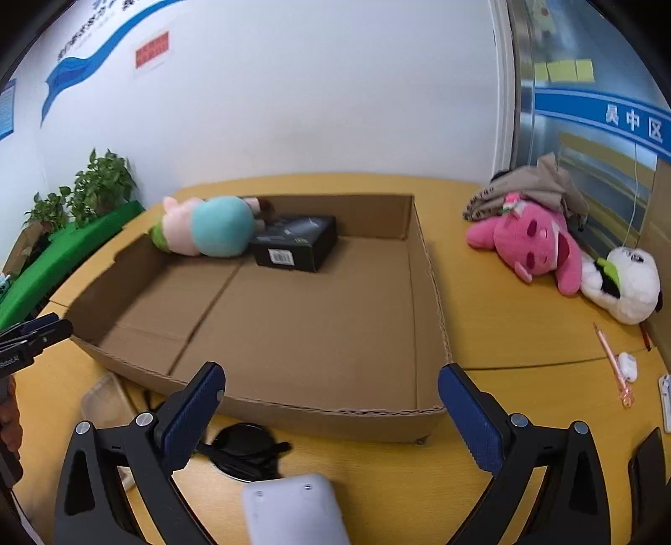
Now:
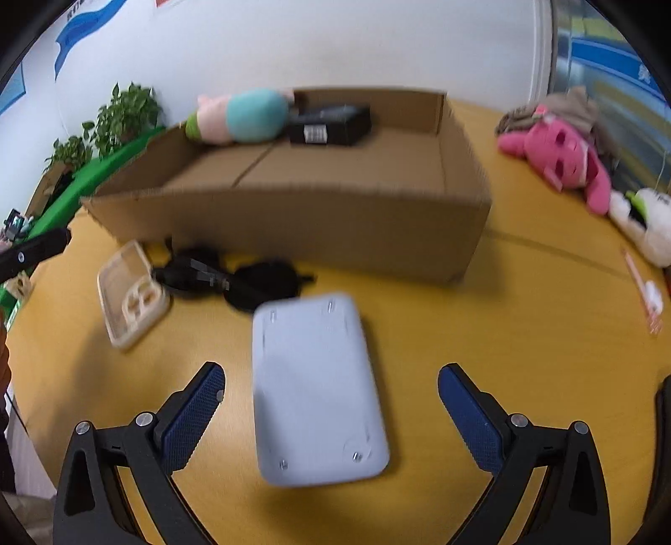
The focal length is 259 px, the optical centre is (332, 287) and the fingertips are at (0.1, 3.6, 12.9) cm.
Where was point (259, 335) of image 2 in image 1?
[251, 511]
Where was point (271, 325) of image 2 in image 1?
[260, 505]
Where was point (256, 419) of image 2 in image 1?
out of view
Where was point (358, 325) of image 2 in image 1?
[335, 506]
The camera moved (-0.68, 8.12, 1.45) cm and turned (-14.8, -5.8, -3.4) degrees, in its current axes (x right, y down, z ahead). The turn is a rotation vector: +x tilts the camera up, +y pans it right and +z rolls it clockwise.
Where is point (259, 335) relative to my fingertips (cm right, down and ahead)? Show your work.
In image 1: (251, 511)
Lens distortion: too large to triangulate
Estimated depth ≈ 14.0 cm
Right of the camera ≈ -4.1 cm
Down from the camera ≈ 2.7 cm
Offset = (right, down, depth) - fingertips = (-4.1, 2.7, 14.0) - (0.1, 3.6, 12.9) = (-4.2, -0.9, 1.1) cm
Between the fingers? maybe
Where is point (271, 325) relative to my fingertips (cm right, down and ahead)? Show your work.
In image 1: (260, 505)
Lens distortion: too large to triangulate
Estimated depth ≈ 14.3 cm
Right of the camera = (x - centre x) · depth / focal length = (271 - 332) · 14.3 / 259 = -3.4 cm
Down from the camera = (y - centre y) · depth / focal length = (325 - 287) · 14.3 / 259 = 2.1 cm
Offset = (right, down, depth) - fingertips = (-3.4, 2.1, 14.3) - (0.1, 3.6, 12.9) = (-3.5, -1.5, 1.4) cm
Between the fingers? no
